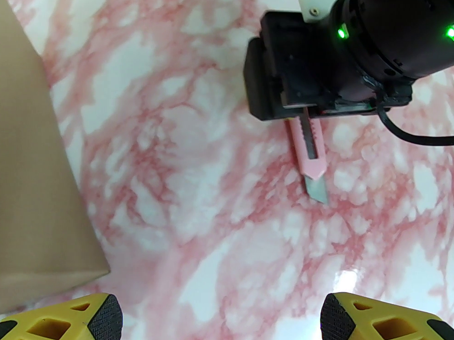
- What move in the plane at right angles to the fingers makes the tool tip face the brown cardboard express box located at [15, 239] head-on? Reply in plain English.
- In the wrist camera view, aligning the jaws with the brown cardboard express box located at [15, 239] takes a move of 72 mm left and 13 mm up.
- How far is it, along the gripper's heading, from the fingertips to the pink utility knife located at [306, 130]? Reply in plain English.
- Ignoring sideways offset, the pink utility knife located at [306, 130] is ahead of the fingertips along the gripper's axis by 166 mm.
- If we only count the gripper's forward direction, how far is the brown cardboard express box located at [15, 239] from the fingertips? Reply in plain English.
- Along where the gripper points, the separation between its tips and the brown cardboard express box located at [15, 239] is 12 mm.
- Work out how far left or right the pink utility knife located at [306, 130] is from the claw. Reply in plain English.
- Seen from the wrist camera, the pink utility knife located at [306, 130] is offset from the fingertips by 83 mm right.
